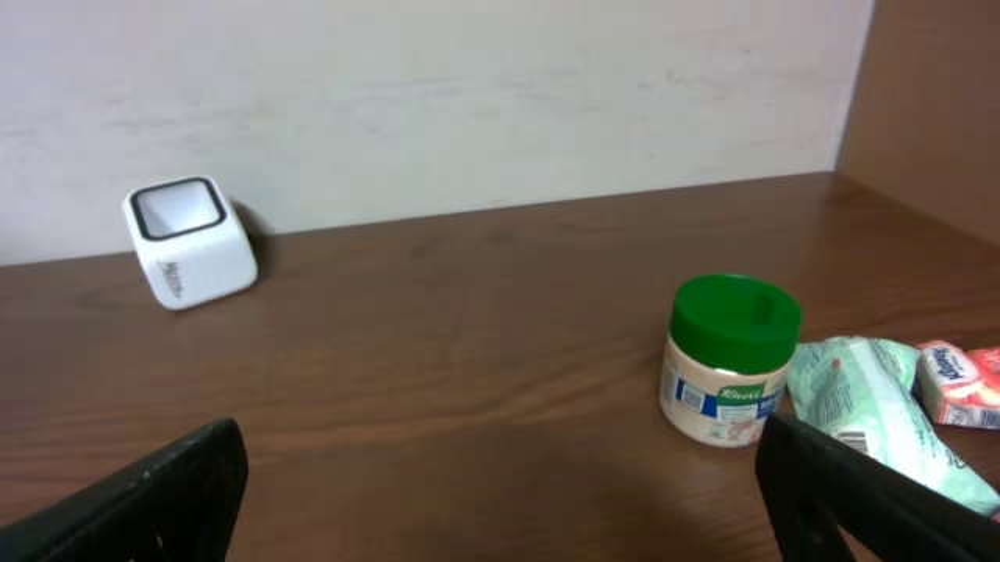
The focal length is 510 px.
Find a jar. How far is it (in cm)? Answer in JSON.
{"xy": [738, 317], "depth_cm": 26.4}
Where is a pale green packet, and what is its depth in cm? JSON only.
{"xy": [852, 373], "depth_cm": 29.2}
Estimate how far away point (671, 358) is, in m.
0.295
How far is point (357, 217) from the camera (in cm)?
60.3
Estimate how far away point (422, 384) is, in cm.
36.3
